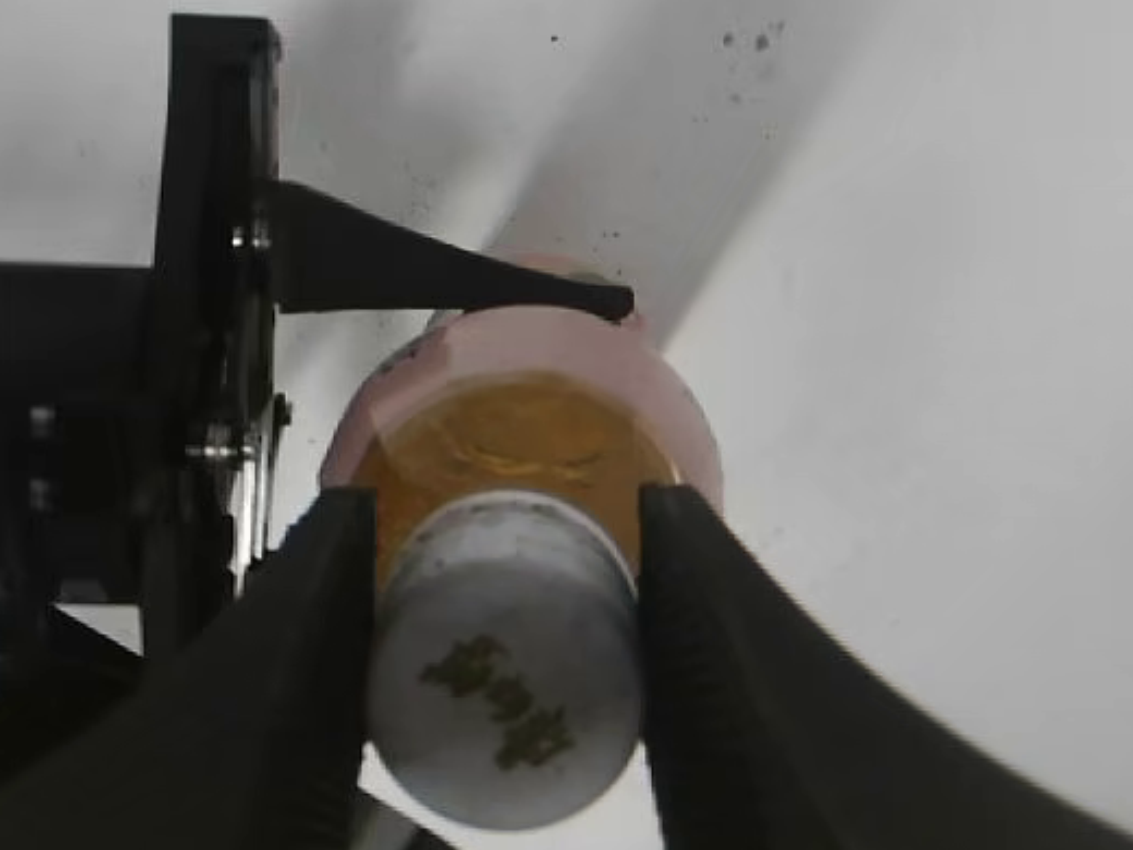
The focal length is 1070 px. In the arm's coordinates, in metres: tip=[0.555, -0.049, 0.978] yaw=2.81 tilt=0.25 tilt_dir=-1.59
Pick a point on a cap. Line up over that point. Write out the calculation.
Cap: pixel (502, 663)
Going straight down, the gripper lands at: (512, 567)
Error right in the picture ≈ 0.000 m
Error up in the picture ≈ -0.004 m
Picture right, in the arm's axes = (cos(yaw), sin(yaw)) = (cos(2.81), sin(2.81)) = (-0.946, 0.326)
Picture up, in the arm's axes = (-sin(yaw), cos(yaw)) = (-0.326, -0.946)
Move = error right × picture right + error up × picture up = 0.000 × (-0.946, 0.326) + (-0.004) × (-0.326, -0.946) = (0.001, 0.004) m
New position = tip + move = (0.555, -0.049) + (0.001, 0.004) = (0.556, -0.045) m
Distance to move = √(0.001² + 0.004²) = 0.004 m
Lined up to begin with (within 0.02 m)? 0.004 < 0.02, so yes
